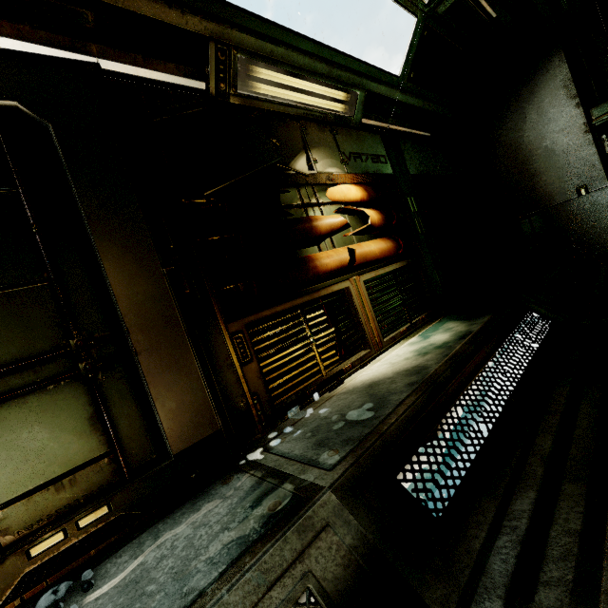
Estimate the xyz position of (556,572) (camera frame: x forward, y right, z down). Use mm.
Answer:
(1153, 957, 1018)

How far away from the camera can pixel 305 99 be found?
312cm

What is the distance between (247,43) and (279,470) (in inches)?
127

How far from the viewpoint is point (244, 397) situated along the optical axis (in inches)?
86.1

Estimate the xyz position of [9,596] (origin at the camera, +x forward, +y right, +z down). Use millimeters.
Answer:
(1322, -1279, 1271)

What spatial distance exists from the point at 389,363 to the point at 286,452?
55.4 inches

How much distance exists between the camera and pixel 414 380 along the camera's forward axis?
2.25 meters

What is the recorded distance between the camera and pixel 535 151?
593 centimetres

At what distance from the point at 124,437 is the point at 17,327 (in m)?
0.78

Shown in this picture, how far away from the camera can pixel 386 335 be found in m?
3.39

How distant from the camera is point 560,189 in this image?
5812 mm

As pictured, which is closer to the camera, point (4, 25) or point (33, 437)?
point (33, 437)

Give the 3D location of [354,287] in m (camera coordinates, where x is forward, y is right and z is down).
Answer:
(3.21, 0.54, -0.18)

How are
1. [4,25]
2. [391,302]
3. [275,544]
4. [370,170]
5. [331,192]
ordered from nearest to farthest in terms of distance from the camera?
[275,544] < [4,25] < [331,192] < [391,302] < [370,170]

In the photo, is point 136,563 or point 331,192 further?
point 331,192

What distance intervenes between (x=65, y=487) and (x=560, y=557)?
7.26 ft

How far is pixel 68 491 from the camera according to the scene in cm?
151

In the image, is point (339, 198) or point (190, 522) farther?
point (339, 198)

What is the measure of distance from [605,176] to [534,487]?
6468mm

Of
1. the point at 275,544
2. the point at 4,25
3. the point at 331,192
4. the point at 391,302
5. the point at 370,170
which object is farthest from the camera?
the point at 370,170

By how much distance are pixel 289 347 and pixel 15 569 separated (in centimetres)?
195

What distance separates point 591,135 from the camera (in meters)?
5.35

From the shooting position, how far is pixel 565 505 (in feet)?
4.58
